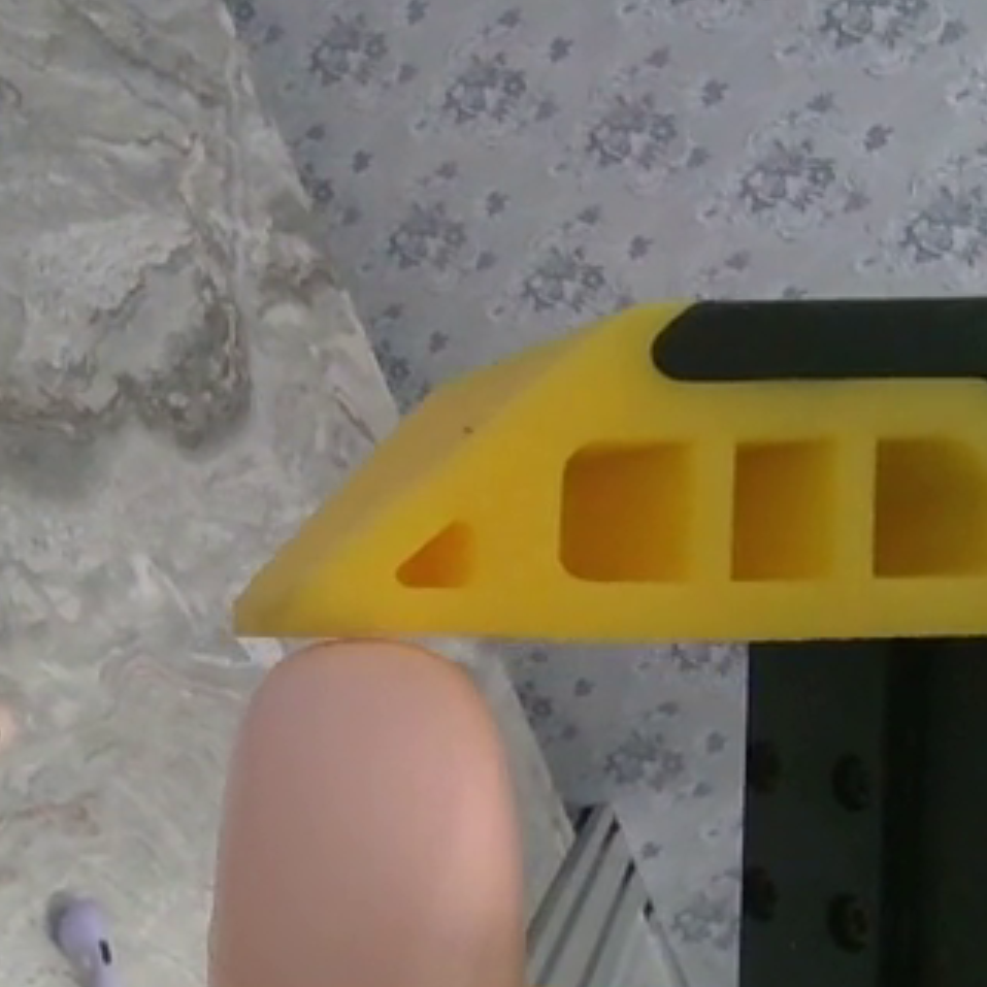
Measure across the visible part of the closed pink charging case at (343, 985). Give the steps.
Real size ≈ 1.9 cm
Edges: (208, 985), (524, 985)
Size in pixels = 524 − 208 = 316 px
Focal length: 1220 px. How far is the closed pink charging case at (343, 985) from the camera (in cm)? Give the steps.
Depth = focal length × real size / size in pixels = 1220 × 1.9 / 316 = 7.3 cm
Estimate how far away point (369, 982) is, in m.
0.067
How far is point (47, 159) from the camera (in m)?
0.481
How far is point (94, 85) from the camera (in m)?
0.529
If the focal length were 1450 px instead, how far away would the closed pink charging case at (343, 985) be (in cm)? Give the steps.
Depth = focal length × real size / size in pixels = 1450 × 1.9 / 316 = 8.7 cm
